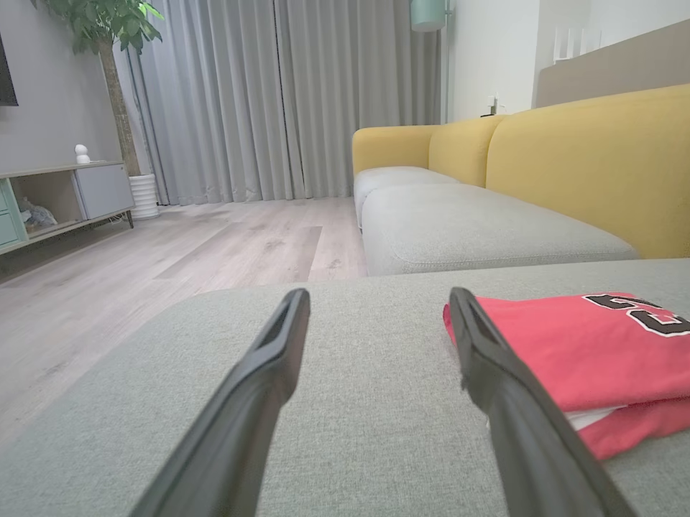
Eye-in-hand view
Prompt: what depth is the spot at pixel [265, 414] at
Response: 3.0in

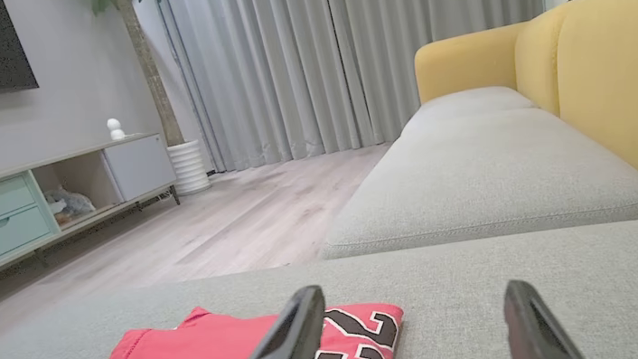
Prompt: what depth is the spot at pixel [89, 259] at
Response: 98.3in

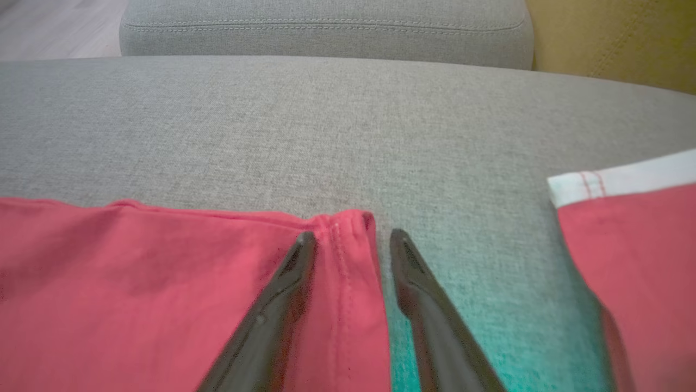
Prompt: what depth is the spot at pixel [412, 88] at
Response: 6.7in

